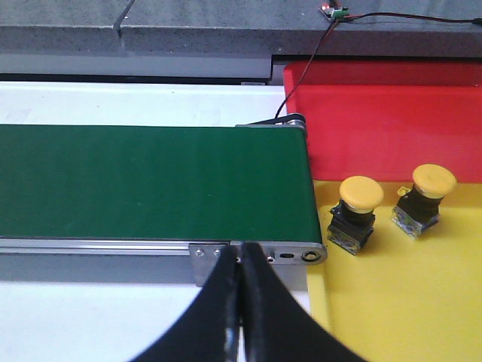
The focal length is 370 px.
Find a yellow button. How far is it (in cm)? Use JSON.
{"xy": [360, 191], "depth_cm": 33.3}
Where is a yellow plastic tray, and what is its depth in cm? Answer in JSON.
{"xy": [402, 301], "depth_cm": 34.2}
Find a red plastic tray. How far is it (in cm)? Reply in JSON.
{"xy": [382, 117], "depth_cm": 53.5}
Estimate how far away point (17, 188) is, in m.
0.350
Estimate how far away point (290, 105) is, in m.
0.515
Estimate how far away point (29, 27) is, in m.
0.531
